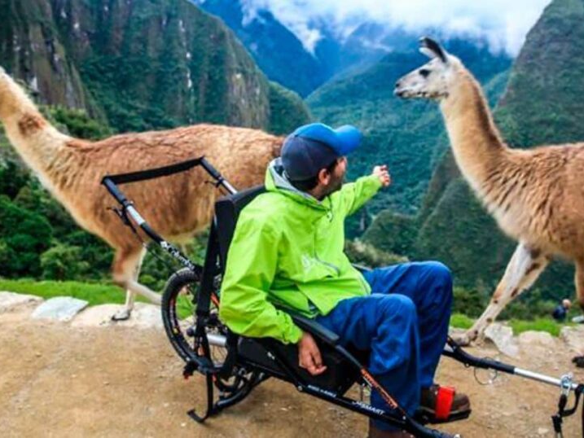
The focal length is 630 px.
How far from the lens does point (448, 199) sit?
60981 millimetres

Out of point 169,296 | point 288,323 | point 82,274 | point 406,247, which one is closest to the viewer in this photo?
point 288,323

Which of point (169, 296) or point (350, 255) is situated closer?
point (169, 296)

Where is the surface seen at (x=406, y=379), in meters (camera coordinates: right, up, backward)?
(0.49, -0.70, -2.74)

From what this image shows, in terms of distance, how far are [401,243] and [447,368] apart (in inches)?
2197

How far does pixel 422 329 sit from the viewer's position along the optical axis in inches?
122

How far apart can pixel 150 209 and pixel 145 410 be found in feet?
6.01

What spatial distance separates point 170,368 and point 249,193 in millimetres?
1680

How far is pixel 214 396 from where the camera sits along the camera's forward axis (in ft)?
12.8

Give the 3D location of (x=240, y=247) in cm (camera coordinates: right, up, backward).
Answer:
(-22, -12, -274)

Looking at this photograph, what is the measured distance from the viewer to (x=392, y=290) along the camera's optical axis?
10.5ft

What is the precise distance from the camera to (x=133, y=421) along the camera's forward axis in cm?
364

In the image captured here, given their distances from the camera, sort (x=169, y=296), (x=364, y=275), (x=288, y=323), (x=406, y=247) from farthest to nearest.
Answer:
(x=406, y=247)
(x=169, y=296)
(x=364, y=275)
(x=288, y=323)

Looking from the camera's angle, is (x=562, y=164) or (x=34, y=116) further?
(x=34, y=116)

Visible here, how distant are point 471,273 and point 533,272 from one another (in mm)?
48095

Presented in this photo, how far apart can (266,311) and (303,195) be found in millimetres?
536

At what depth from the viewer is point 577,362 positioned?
4.48m

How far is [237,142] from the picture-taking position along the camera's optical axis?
5.00m

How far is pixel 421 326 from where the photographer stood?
10.2 ft

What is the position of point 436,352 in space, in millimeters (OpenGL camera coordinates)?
(709, -650, -3089)

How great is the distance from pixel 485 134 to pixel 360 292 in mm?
2661

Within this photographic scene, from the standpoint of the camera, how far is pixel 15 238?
24.5 metres

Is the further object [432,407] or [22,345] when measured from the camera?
[22,345]
